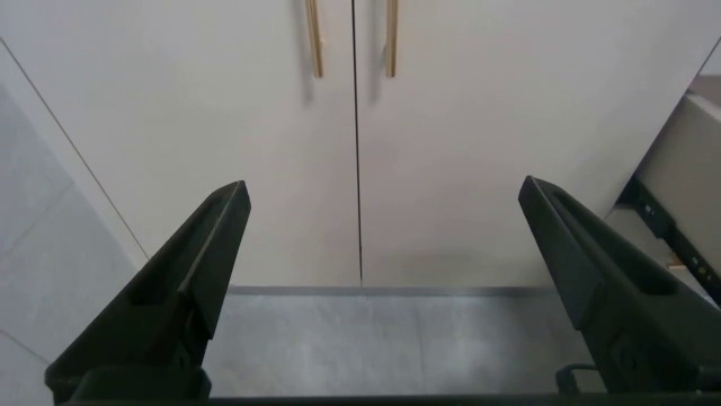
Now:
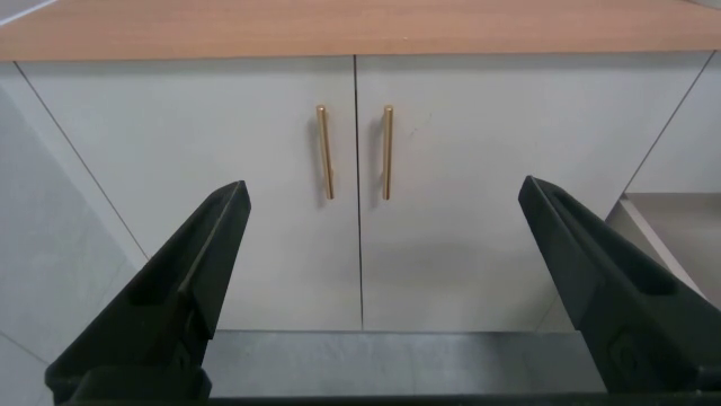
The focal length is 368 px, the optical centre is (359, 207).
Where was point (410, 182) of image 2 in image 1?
[421, 57]
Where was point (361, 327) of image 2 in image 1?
[359, 284]
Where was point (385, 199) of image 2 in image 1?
[390, 77]
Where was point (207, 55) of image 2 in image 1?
out of view
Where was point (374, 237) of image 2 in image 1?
[375, 146]
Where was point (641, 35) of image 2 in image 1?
out of view
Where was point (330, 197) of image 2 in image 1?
[320, 77]
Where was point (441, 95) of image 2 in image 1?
out of view
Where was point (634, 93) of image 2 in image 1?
out of view
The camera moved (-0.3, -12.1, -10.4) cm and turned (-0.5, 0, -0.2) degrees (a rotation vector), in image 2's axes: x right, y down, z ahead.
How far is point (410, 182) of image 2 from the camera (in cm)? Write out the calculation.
Same point in image 1: (421, 57)
Lens distortion: small
Without the rotation = (421, 57) rotated by (0.5, 0, 0.2) degrees = (422, 53)
Shift in y = 53 - 182 = -129 px
Pixels from centre = 53 - 207 = -154 px
Depth = (focal length · move down - pixels from centre · move ahead) / shift = (368 · (-12.1) - (-154) · (-10.4)) / (-129) = (-4452.8 - 1601.6) / (-129) = -6054.4 / (-129) = 46.9 cm
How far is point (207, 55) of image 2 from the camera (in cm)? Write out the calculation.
Same point in image 1: out of view, so can't triangulate
Depth by eye ≈ 34.9 cm
